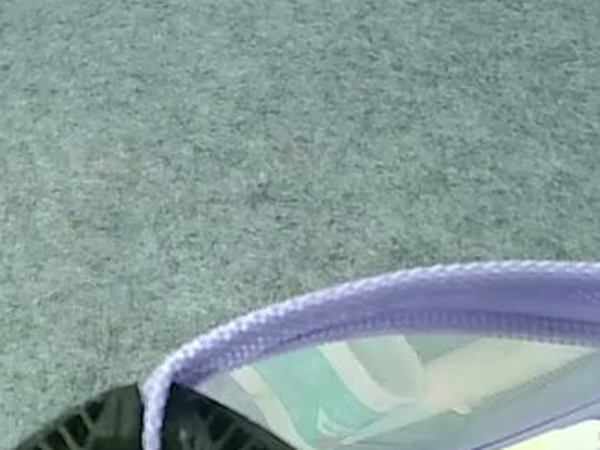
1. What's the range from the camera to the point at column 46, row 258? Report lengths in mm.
Roughly 358 mm.
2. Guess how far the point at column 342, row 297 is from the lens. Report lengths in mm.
145 mm from the camera.
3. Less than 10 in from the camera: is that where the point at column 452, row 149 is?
nope
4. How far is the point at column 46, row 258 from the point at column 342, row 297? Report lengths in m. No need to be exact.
Best guess: 0.24 m.
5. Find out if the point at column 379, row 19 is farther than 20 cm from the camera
yep
